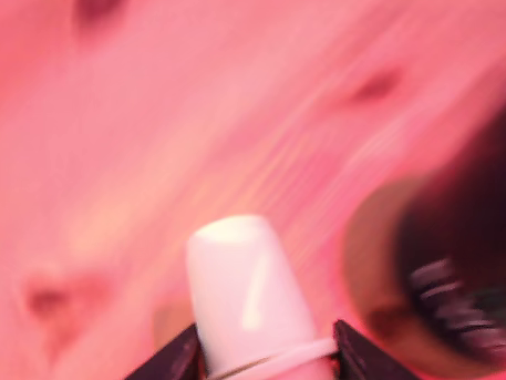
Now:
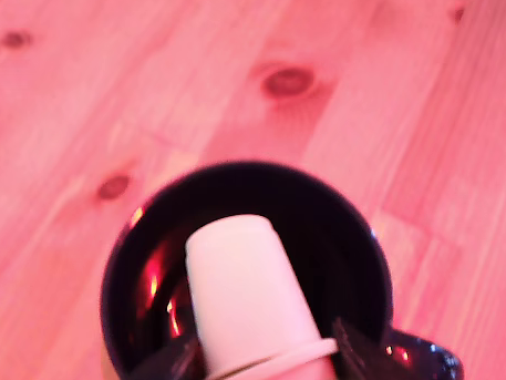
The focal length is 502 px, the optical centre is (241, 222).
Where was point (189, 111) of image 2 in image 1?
[466, 39]
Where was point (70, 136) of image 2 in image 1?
[339, 33]
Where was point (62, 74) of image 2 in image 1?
out of view
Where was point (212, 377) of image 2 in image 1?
moved
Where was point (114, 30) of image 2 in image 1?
out of view
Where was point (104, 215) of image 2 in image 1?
[363, 115]
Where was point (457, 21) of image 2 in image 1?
out of view
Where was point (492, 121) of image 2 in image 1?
out of view
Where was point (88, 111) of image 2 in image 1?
[361, 14]
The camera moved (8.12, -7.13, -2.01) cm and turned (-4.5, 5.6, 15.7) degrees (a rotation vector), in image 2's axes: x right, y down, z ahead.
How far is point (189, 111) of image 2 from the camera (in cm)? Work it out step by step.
In image 1: (466, 39)
Lens distortion: small
Corrected for the turn = (466, 39) rotated by (4.5, -5.6, -15.7) degrees = (354, -48)
Parallax in x = 354 - 189 = 165 px
Pixels from centre = 354 - 241 = 113 px
Depth = (focal length · move right - pixels from centre · move ahead) / parallax = (502 · 8.12 - 113 · (-2.01)) / 165 = (4076.24 - (-227.13)) / 165 = 4303.37 / 165 = 26.1 cm
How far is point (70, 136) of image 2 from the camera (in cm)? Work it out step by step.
In image 1: (339, 33)
Lens distortion: small
Corrected for the turn = (339, 33) rotated by (4.5, -5.6, -15.7) degrees = (231, -25)
Parallax in x = 231 - 70 = 161 px
Pixels from centre = 231 - 241 = -10 px
Depth = (focal length · move right - pixels from centre · move ahead) / parallax = (502 · 8.12 - (-10) · (-2.01)) / 161 = (4076.24 - 20.1) / 161 = 4056.14 / 161 = 25.2 cm
